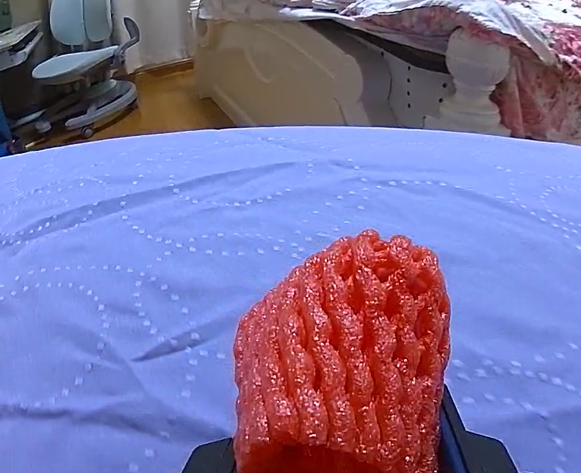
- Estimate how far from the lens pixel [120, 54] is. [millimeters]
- 2042mm
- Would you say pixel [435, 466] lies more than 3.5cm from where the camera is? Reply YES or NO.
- YES
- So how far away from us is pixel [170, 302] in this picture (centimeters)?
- 21.4cm
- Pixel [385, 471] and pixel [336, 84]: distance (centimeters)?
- 95.6cm
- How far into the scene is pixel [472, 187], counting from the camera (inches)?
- 11.1in
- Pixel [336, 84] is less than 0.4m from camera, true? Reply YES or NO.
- NO
